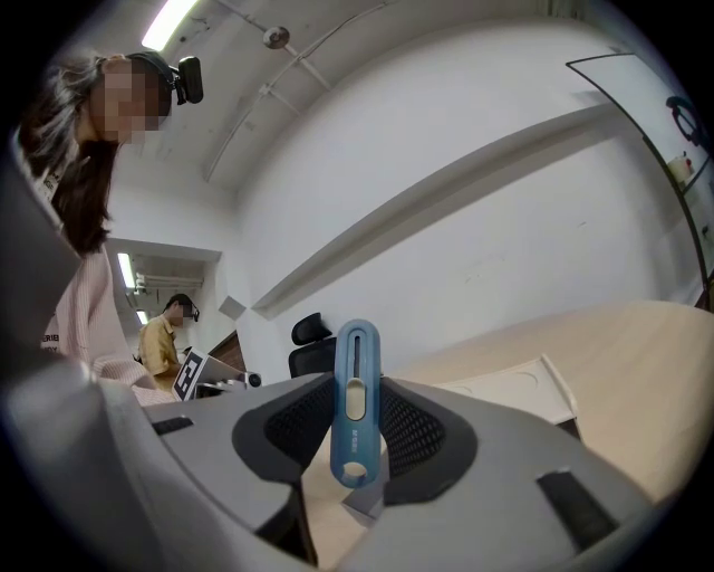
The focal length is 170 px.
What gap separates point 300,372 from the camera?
1028mm

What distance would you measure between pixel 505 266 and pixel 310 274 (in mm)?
1147

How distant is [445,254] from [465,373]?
1.792ft

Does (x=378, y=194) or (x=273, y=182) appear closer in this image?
(x=378, y=194)

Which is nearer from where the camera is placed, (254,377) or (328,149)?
(254,377)

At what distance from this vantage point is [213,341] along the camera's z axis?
201.3cm

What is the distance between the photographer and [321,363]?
961mm

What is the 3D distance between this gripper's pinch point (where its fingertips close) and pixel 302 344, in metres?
1.150

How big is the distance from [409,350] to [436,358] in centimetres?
17.9

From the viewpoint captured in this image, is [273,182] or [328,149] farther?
[273,182]

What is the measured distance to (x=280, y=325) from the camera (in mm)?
1358

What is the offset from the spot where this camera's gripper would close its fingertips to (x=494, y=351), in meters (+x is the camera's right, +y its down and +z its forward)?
(0.478, 0.172, 0.359)

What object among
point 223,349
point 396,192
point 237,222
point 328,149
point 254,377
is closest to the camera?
point 254,377

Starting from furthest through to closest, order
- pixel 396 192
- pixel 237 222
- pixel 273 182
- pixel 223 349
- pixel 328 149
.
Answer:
pixel 223 349, pixel 237 222, pixel 273 182, pixel 328 149, pixel 396 192

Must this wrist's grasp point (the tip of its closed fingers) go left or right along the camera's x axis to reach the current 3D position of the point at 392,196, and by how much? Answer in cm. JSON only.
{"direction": "right", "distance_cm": 16.7}

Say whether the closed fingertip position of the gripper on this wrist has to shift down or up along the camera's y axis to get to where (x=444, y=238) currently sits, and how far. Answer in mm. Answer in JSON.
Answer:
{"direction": "up", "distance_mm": 289}

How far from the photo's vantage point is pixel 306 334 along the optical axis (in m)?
1.100

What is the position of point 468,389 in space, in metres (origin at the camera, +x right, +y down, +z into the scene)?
(0.191, 0.179, 0.235)

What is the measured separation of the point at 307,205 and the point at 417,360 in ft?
3.756

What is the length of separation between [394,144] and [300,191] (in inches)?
27.38

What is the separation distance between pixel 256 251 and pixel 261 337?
2.493 feet

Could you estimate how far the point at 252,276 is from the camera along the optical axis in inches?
53.11

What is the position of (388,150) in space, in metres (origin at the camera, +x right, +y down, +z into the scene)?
(0.162, -0.725, 0.746)

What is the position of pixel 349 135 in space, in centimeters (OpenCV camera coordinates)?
(-5.6, -98.4, 88.2)

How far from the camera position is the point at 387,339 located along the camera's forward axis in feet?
2.937

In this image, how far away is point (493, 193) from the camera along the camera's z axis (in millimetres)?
631

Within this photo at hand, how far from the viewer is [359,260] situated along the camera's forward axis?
0.991 metres
